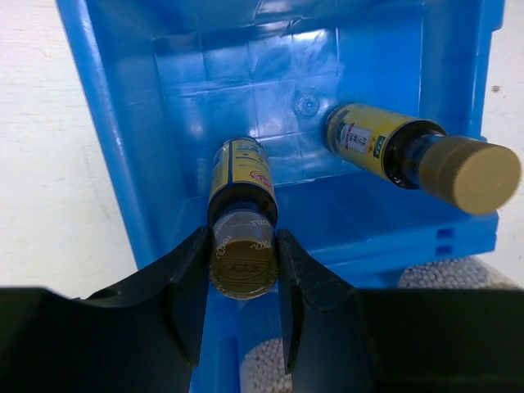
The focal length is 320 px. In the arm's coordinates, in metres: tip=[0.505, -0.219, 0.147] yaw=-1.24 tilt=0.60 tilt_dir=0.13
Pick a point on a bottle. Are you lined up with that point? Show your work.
Bottle: pixel (473, 175)
Going straight down, the gripper lands at: (244, 235)
Error right in the picture ≈ 0.084 m
Error up in the picture ≈ 0.033 m
Picture right, in the arm's axes = (cos(yaw), sin(yaw)) = (cos(-1.24), sin(-1.24)) = (0.325, -0.946)
Picture up, in the arm's axes = (-sin(yaw), cos(yaw)) = (0.946, 0.325)
Move = error right · picture right + error up · picture up = 0.084 · (0.325, -0.946) + 0.033 · (0.946, 0.325) = (0.059, -0.069) m
New position = tip + move = (0.505, -0.219) + (0.059, -0.069) = (0.564, -0.288) m
Distance to move = √(0.059² + (-0.069)²) = 0.091 m
Lined up (within 0.02 m)? 0.091 ≥ 0.02, so no
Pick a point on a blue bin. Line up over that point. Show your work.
Blue bin: pixel (182, 77)
Going straight down, the gripper lands at: (244, 235)
Error right in the picture ≈ -0.034 m
Error up in the picture ≈ 0.077 m
Picture right, in the arm's axes = (cos(yaw), sin(yaw)) = (cos(-1.24), sin(-1.24)) = (0.325, -0.946)
Picture up, in the arm's axes = (-sin(yaw), cos(yaw)) = (0.946, 0.325)
Move = error right · picture right + error up · picture up = -0.034 · (0.325, -0.946) + 0.077 · (0.946, 0.325) = (0.062, 0.057) m
New position = tip + move = (0.505, -0.219) + (0.062, 0.057) = (0.567, -0.162) m
Distance to move = √(0.062² + 0.057²) = 0.084 m
Lined up before the move (within 0.02 m)? 0.084 ≥ 0.02, so no
